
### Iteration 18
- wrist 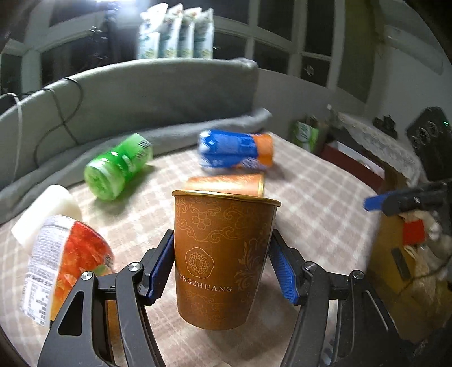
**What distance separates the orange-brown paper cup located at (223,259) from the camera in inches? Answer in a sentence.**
The orange-brown paper cup located at (223,259) sits 3.2 in from the camera.

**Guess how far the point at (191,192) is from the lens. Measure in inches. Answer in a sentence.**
Looking through the camera, the point at (191,192) is about 3.3 in away.

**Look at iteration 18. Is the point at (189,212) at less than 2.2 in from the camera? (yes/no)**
no

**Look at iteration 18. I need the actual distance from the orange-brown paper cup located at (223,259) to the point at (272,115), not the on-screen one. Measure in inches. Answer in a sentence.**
Between the orange-brown paper cup located at (223,259) and the point at (272,115), the distance is 23.8 in.


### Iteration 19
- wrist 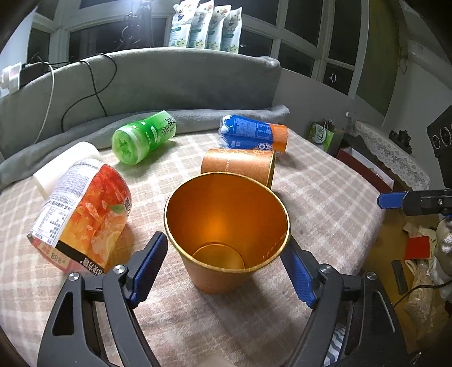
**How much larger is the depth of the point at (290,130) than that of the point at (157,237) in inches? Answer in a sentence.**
The point at (290,130) is farther from the camera than the point at (157,237) by 14.5 in.

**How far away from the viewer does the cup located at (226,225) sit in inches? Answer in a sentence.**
The cup located at (226,225) is at a depth of 5.9 in.

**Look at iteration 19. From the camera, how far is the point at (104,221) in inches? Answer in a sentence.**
The distance between the lens and the point at (104,221) is 4.4 in.

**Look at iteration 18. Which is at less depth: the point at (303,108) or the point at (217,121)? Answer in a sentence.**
The nearer to the camera, of the point at (303,108) and the point at (217,121), is the point at (217,121).

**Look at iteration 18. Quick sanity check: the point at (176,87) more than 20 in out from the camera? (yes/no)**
no

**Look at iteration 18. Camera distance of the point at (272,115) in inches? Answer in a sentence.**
The picture puts the point at (272,115) at a depth of 22.6 in.

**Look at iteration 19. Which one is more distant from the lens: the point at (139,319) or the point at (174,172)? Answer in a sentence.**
Of the point at (139,319) and the point at (174,172), the one farther from the camera is the point at (174,172).

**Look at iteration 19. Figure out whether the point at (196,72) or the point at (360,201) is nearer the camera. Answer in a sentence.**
Out of the point at (360,201) and the point at (196,72), closest to the camera is the point at (360,201).

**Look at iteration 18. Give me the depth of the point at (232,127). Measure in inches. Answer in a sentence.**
The estimated depth of the point at (232,127) from the camera is 15.7 in.

